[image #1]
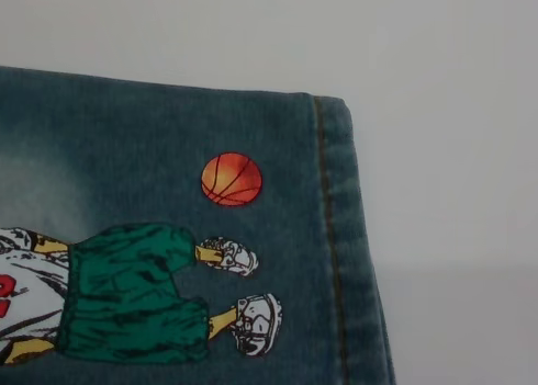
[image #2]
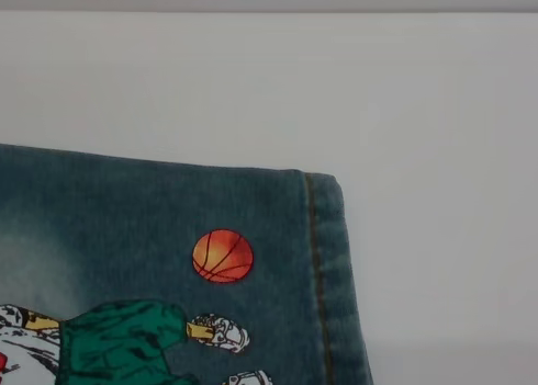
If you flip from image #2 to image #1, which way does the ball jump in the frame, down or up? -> up
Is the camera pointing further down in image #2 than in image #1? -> no
